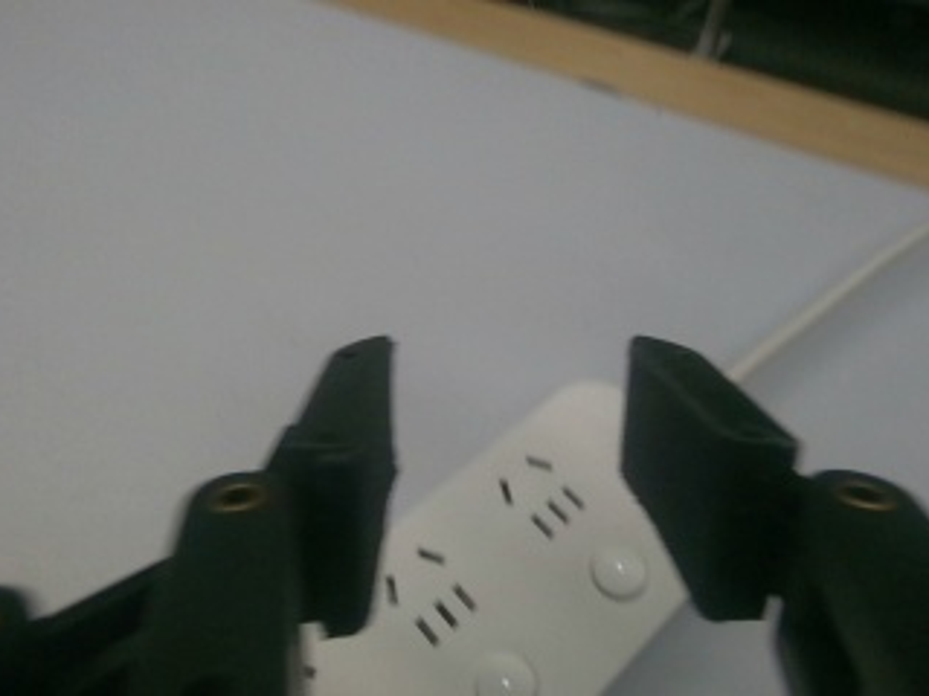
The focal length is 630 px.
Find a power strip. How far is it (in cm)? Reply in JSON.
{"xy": [532, 587], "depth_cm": 16.5}
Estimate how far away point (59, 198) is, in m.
0.301
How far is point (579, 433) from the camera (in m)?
0.192
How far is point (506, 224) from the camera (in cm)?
29.1
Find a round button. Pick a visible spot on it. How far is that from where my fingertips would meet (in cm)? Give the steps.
Where the fingertips would meet: at (493, 384), depth ≈ 11.2 cm
Round button: at (616, 566), depth ≈ 16.7 cm
Forward = object depth - fingertip depth = 16.7 - 11.2 = 5.5 cm
Right of the fingertips ≈ 3.7 cm
Down from the fingertips ≈ 5.2 cm
Straight-line distance = √(forward² + right² + down²) = √(5.5² + 3.7² + 5.2²) = 8.4 cm
